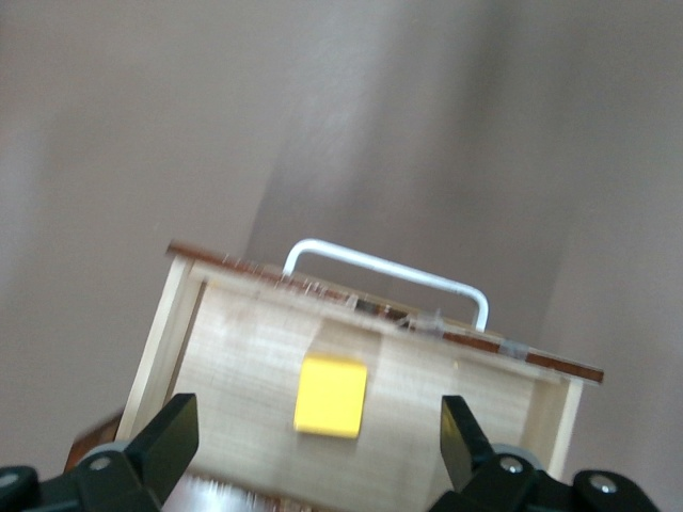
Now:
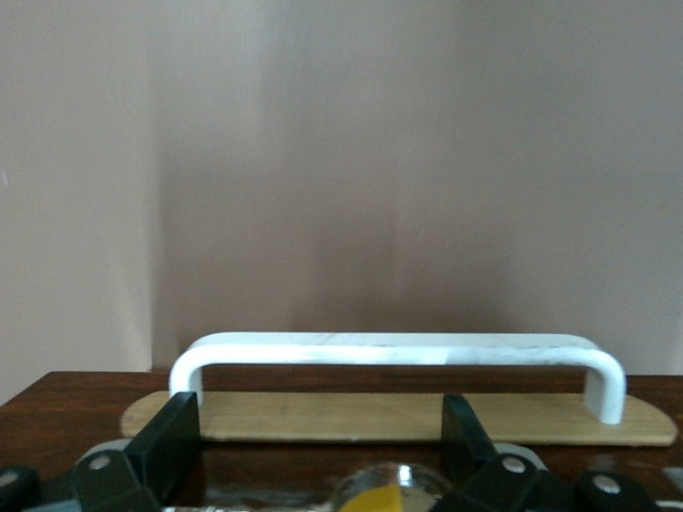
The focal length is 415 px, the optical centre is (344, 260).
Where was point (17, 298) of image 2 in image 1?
[126, 295]
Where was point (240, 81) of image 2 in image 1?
[311, 214]
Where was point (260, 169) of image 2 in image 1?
[306, 262]
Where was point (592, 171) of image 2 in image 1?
[492, 317]
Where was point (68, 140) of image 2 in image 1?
[204, 215]
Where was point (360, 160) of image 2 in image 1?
[363, 274]
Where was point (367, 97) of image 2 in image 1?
[377, 242]
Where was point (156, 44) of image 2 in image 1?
[274, 183]
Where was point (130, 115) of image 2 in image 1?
[245, 213]
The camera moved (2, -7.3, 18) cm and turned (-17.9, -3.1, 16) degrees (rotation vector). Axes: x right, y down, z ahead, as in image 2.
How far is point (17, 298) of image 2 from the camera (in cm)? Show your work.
Same point in image 1: (126, 295)
Lens distortion: small
Without the rotation = (126, 295) rotated by (17.9, 3.1, -16) degrees = (153, 221)
Parallax in x = 153 − 17 = 136 px
Pixels from centre = 153 − 344 = -191 px
Depth = (focal length × move right − pixels from centre × move ahead) ÷ parallax = (415 × 2 − (-191) × 18) ÷ 136 = (830 − (-3438)) ÷ 136 = 4268 ÷ 136 = 31.4 cm
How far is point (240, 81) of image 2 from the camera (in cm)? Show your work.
Same point in image 1: (311, 214)
Lens distortion: small
Without the rotation = (311, 214) rotated by (17.9, 3.1, -16) degrees = (300, 85)
Parallax in x = 300 − 240 = 60 px
Pixels from centre = 300 − 344 = -44 px
Depth = (focal length × move right − pixels from centre × move ahead) ÷ parallax = (415 × 2 − (-44) × 18) ÷ 60 = (830 − (-792)) ÷ 60 = 1622 ÷ 60 = 27.0 cm
